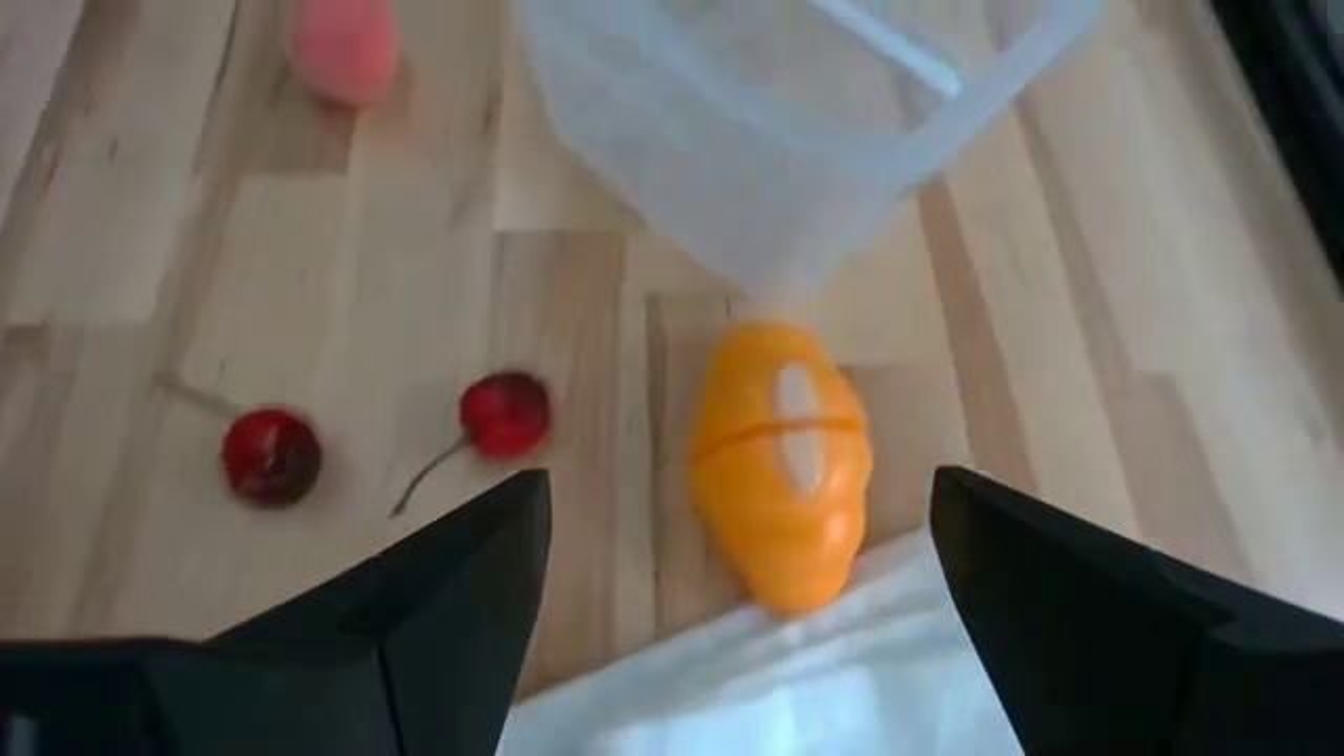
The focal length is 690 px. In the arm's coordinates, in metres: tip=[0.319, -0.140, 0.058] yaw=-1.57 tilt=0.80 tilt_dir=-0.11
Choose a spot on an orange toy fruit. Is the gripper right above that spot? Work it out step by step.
Orange toy fruit: at (782, 452)
Going straight down, the gripper lands at: (697, 567)
Gap right in the image ≈ 0.015 m
Gap up in the image ≈ 0.019 m
Image right, in the arm's axes = (cos(yaw), sin(yaw)) = (cos(-1.57), sin(-1.57)) = (0.001, -1.000)
Image up, in the arm's axes = (-sin(yaw), cos(yaw)) = (1.000, 0.001)
Move = gap right * image right + gap up * image up = 0.015 * (0.001, -1.000) + 0.019 * (1.000, 0.001) = (0.019, -0.015) m
New position = tip + move = (0.319, -0.140) + (0.019, -0.015) = (0.338, -0.155) m
Length of the move = sqrt(0.019^2 + (-0.015)^2) = 0.024 m
Lined up (within 0.02 m)? 0.024 >= 0.02, so no
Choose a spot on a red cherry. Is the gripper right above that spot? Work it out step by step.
Red cherry: at (274, 450)
Going straight down, the gripper lands at: (697, 567)
Gap right in the image ≈ -0.099 m
Gap up in the image ≈ 0.020 m
Image right, in the arm's axes = (cos(yaw), sin(yaw)) = (cos(-1.57), sin(-1.57)) = (0.001, -1.000)
Image up, in the arm's axes = (-sin(yaw), cos(yaw)) = (1.000, 0.001)
Move = gap right * image right + gap up * image up = -0.099 * (0.001, -1.000) + 0.020 * (1.000, 0.001) = (0.020, 0.099) m
New position = tip + move = (0.319, -0.140) + (0.020, 0.099) = (0.339, -0.041) m
Length of the move = sqrt(0.020^2 + 0.099^2) = 0.101 m
Lined up (within 0.02 m)? 0.101 >= 0.02, so no
